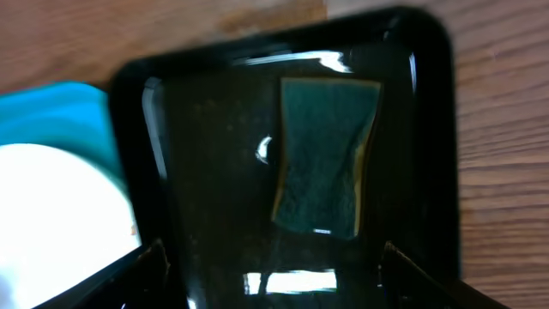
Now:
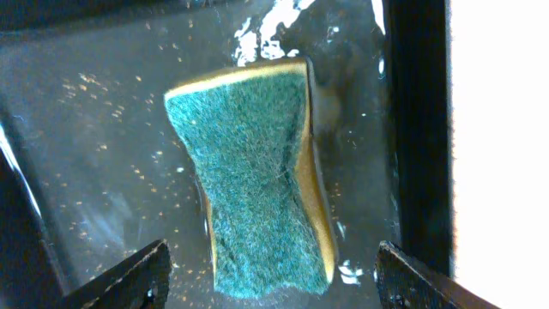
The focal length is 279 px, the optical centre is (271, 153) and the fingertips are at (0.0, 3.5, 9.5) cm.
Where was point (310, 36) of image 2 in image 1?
[376, 71]
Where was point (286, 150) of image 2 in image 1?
[353, 136]
